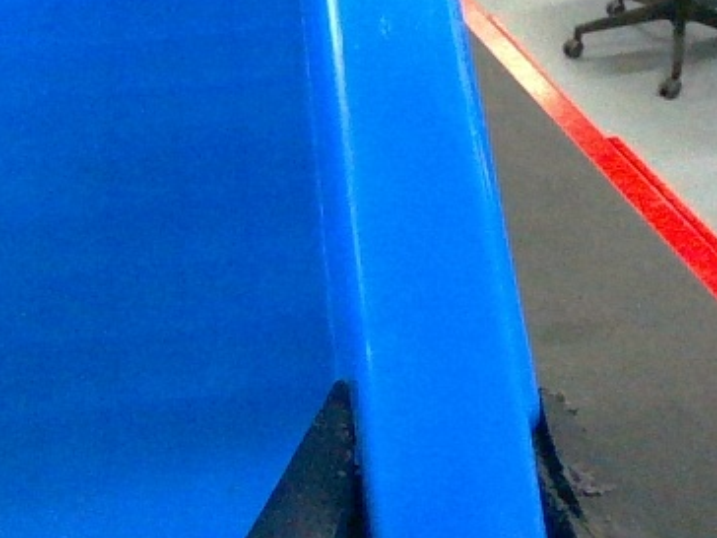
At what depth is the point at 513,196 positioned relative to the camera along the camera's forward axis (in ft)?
2.011

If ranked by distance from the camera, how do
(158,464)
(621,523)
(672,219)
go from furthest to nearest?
(672,219) > (158,464) > (621,523)

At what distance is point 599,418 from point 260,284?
10.69 inches

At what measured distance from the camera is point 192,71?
264 mm

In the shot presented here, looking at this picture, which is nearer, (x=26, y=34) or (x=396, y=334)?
(x=396, y=334)

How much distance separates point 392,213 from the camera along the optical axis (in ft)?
0.256

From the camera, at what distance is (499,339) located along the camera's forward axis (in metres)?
0.075

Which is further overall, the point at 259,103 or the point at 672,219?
the point at 672,219

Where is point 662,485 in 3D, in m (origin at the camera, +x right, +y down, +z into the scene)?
(0.156, 0.111, 0.412)

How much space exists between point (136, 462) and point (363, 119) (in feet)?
0.572

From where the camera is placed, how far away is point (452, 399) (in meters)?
0.076

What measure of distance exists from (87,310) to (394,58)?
18.5 cm

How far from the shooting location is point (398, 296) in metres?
0.076

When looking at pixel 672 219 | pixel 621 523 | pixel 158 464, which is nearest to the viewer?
pixel 621 523

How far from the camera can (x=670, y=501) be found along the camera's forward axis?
15.96 inches

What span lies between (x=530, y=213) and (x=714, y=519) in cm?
26.1

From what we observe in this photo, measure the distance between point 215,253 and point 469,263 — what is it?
17.9cm

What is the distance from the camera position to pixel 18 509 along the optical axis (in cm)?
22.5

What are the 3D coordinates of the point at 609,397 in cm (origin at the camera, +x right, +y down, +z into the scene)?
(14.3, 7.2, 45.5)

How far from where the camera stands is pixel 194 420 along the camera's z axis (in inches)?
9.05

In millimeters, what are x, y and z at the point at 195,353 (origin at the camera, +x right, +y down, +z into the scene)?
(-48, 25, 237)
